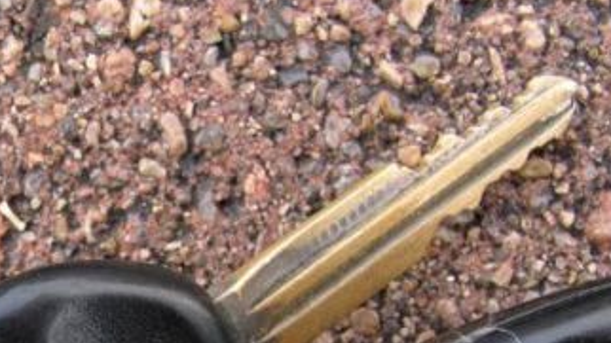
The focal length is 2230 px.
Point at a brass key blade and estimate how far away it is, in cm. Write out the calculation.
Location: (384, 228)
Endpoints: (243, 330), (573, 84)
Span in the image = √((573 - 243)² + (330 - 84)²) = 412 px
Physical span ≈ 4.4 cm
Distance = focal length × physical span / span in the image = 2230 × 4.4 / 412 = 23.8 cm
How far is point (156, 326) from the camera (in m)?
0.22
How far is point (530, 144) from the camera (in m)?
0.24
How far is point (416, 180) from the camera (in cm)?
24.1
